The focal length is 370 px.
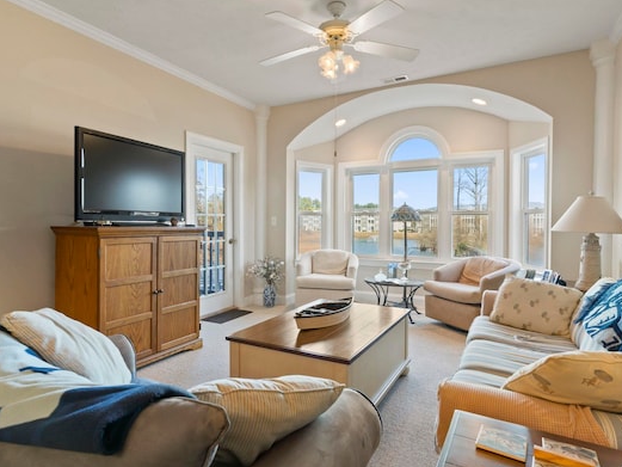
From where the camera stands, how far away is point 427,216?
5469 mm

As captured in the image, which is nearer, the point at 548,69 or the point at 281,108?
the point at 548,69

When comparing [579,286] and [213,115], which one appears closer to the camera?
[579,286]

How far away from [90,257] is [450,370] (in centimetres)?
289

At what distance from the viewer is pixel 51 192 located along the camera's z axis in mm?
2919

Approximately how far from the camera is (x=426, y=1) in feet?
9.13

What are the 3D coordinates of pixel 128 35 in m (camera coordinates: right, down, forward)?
(-1.63, -1.77, 3.23)

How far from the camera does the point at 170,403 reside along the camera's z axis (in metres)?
0.60

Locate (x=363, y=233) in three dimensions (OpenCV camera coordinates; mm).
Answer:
(831, -3, 5911)

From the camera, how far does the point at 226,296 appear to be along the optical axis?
16.3 ft

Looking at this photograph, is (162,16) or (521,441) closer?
(521,441)

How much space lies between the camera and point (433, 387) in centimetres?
272

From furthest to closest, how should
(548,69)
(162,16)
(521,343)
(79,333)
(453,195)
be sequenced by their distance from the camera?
1. (453,195)
2. (548,69)
3. (162,16)
4. (521,343)
5. (79,333)

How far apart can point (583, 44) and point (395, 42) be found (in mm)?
1749

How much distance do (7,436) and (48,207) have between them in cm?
284

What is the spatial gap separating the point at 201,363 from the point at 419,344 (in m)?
2.06

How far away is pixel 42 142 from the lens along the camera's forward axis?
2840 mm

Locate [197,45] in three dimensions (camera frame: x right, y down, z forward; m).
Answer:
(-1.07, -1.77, 3.43)

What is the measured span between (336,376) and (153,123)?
3.13 meters

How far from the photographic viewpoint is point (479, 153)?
16.4ft

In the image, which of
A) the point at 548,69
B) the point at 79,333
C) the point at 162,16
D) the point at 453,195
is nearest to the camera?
the point at 79,333

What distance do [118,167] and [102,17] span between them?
48.5 inches

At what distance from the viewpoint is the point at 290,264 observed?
5397 millimetres
